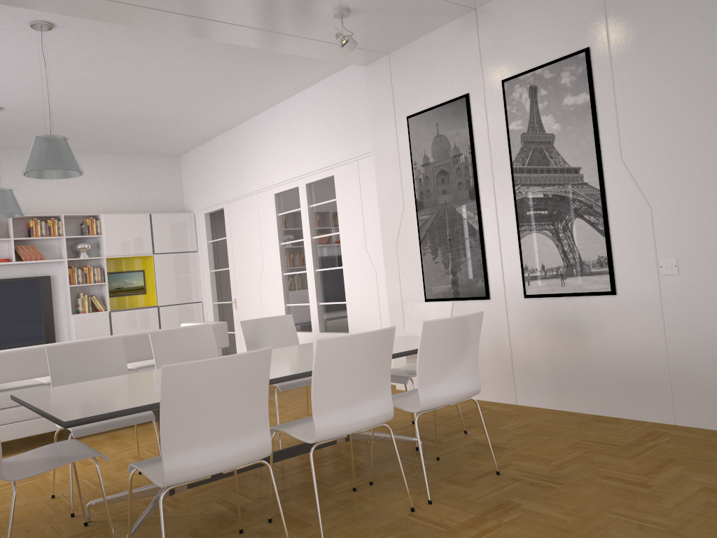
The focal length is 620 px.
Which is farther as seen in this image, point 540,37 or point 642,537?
point 540,37

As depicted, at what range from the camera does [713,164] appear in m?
3.85

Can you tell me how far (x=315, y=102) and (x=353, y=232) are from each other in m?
1.69

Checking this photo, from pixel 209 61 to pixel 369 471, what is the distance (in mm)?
4458

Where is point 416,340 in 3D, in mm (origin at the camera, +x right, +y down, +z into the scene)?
(387, 561, 4112)

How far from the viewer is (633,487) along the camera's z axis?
122 inches

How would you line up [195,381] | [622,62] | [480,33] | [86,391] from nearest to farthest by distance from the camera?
[195,381], [86,391], [622,62], [480,33]

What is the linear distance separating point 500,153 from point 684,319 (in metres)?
1.90

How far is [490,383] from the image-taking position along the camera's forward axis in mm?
5334

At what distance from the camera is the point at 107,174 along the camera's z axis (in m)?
9.83

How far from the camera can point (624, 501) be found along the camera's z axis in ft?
9.67

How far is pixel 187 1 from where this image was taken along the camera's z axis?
4.58 metres

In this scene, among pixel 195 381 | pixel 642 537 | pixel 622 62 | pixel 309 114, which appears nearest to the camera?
pixel 195 381

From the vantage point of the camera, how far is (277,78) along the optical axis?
7035 millimetres

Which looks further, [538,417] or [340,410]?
[538,417]

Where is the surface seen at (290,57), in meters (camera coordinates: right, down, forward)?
(-0.70, -2.05, 6.44)

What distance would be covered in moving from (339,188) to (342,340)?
176 inches

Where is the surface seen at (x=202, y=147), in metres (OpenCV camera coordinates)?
(-2.50, -1.73, 9.91)

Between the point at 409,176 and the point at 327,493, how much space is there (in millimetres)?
3336

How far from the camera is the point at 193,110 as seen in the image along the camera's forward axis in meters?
7.98

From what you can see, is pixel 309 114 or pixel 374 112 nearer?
pixel 374 112

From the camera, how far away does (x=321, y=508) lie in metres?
3.24

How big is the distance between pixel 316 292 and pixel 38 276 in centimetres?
436
